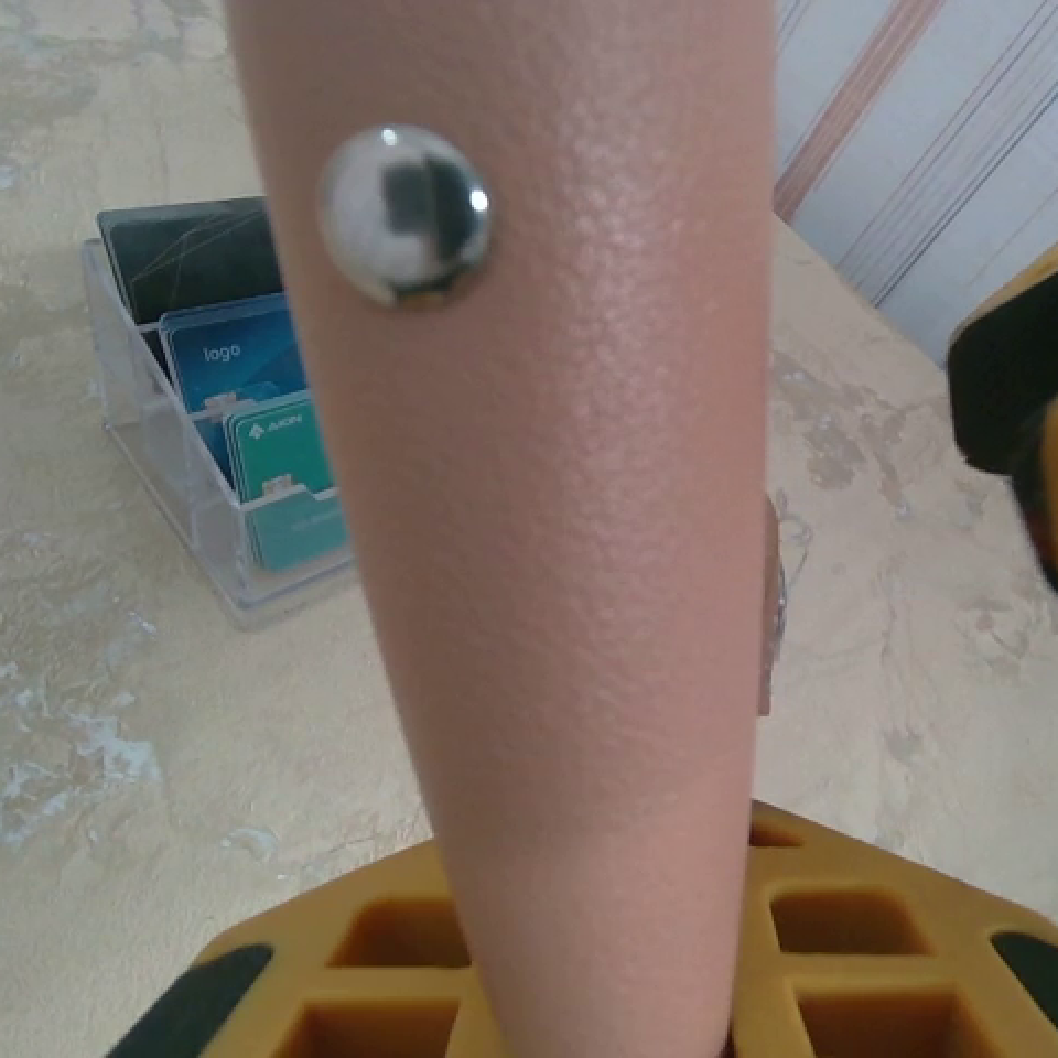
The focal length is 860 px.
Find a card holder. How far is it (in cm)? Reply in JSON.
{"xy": [263, 578], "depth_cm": 28.9}
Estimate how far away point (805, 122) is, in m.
0.693
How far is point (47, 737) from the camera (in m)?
0.240
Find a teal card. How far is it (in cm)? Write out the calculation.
Location: (274, 439)
Edge pixels: (262, 404), (305, 561)
Apparent span = sqrt((305 - 262)^2 + (561 - 404)^2) = 163 px
True span: about 5.7 cm
Depth = focal length * true span / apparent span = 860 * 5.7 / 163 = 30.1 cm
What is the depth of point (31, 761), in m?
0.235
